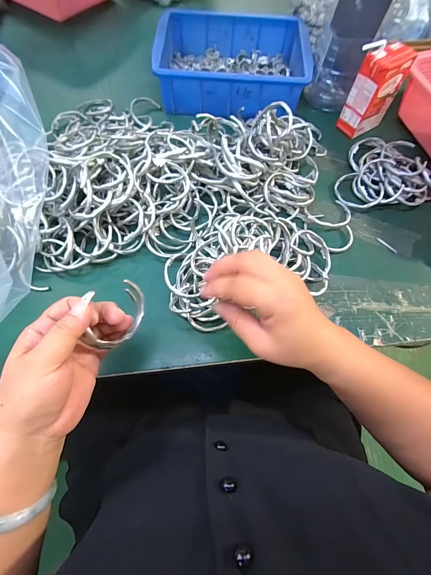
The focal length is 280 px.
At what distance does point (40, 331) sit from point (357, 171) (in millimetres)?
457

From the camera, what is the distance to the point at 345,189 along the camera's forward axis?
1.397ft

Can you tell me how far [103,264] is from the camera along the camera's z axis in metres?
0.366

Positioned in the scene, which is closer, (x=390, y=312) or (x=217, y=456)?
(x=217, y=456)

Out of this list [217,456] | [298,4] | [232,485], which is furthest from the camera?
[298,4]

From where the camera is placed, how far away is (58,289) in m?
0.348

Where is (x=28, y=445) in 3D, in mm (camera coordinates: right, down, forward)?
(-131, 111, 200)

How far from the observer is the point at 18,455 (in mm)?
195

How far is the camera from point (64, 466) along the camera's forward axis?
16.86 inches

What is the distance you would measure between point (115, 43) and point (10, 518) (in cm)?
73.1

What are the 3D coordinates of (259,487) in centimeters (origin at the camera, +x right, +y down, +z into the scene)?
(3.0, 13.5, 19.3)

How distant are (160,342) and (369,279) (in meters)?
0.276

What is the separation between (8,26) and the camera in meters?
0.558

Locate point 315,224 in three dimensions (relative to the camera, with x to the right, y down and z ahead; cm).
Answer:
(13.8, -8.7, 39.5)

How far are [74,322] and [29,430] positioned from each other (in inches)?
3.08

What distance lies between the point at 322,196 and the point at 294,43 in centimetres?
30.5

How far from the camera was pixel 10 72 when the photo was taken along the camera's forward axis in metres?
0.321

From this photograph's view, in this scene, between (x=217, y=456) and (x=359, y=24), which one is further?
(x=359, y=24)

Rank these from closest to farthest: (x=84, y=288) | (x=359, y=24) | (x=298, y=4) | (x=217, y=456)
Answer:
(x=217, y=456), (x=84, y=288), (x=359, y=24), (x=298, y=4)

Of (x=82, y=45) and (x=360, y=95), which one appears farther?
(x=82, y=45)

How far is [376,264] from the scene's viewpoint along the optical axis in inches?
14.84

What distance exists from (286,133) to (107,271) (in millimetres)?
281

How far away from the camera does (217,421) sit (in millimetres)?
295
